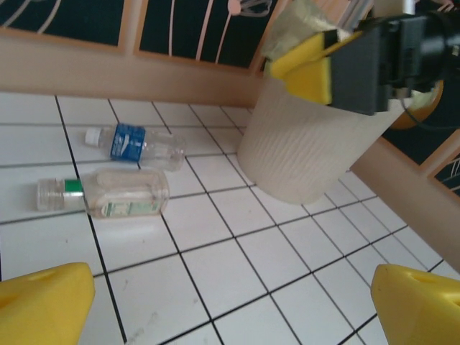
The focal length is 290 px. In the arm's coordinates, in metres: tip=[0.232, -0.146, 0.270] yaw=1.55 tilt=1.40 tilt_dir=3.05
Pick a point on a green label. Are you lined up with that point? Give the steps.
Green label: pixel (72, 186)
Spot straight below the gripper: below the picture
Gap right in the picture ≈ -0.131 m
Gap up in the picture ≈ 0.220 m
Picture right, in the arm's axes = (cos(yaw), sin(yaw)) = (cos(1.55), sin(1.55)) = (0.021, 1.000)
Picture up, in the arm's axes = (-sin(yaw), cos(yaw)) = (-1.000, 0.021)
Move = gap right * picture right + gap up * picture up = -0.131 * (0.021, 1.000) + 0.220 * (-1.000, 0.021) = (-0.223, -0.126) m
Goal = tip + move = (0.232, -0.146) + (-0.223, -0.126) = (0.009, -0.272) m
Distance to move = sqrt((-0.223)^2 + (-0.126)^2) = 0.256 m
Lined up (within 0.02 m)? 0.256 >= 0.02, so no
